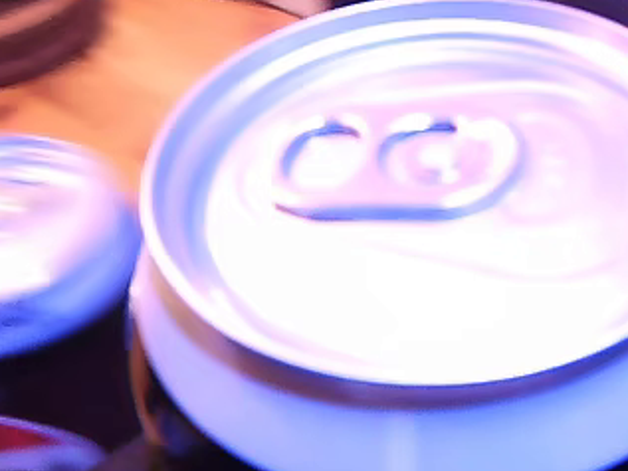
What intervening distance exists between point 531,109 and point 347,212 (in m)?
0.021

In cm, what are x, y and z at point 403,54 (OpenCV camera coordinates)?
(0.9, -1.9, 9.3)

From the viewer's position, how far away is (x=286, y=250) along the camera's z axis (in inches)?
3.03

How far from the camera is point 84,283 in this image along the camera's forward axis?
0.629ft

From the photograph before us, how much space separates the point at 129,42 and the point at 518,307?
0.662 meters

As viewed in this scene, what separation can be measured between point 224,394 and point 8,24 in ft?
2.099

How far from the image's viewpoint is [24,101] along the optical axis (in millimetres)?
643

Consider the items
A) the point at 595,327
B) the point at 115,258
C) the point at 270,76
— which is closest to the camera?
the point at 595,327

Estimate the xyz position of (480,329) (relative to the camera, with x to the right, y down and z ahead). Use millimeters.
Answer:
(13, 7, 68)

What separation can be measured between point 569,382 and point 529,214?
0.015 m

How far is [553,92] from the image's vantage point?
0.280 ft

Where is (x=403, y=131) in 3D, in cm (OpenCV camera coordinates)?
(0.8, -1.0, 8.5)

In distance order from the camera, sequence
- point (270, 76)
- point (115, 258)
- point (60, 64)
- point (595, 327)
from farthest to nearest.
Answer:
point (60, 64) > point (115, 258) > point (270, 76) > point (595, 327)

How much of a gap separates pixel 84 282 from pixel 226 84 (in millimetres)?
110

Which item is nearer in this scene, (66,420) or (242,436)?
(242,436)

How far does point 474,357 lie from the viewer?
6.6cm

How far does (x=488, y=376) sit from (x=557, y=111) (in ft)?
0.101

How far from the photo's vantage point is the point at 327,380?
0.068 meters

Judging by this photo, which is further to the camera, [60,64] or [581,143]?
[60,64]

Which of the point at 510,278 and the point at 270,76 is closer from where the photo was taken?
the point at 510,278

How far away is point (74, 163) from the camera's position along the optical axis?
0.699 ft

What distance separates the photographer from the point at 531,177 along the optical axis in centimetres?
7.8

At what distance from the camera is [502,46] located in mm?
91
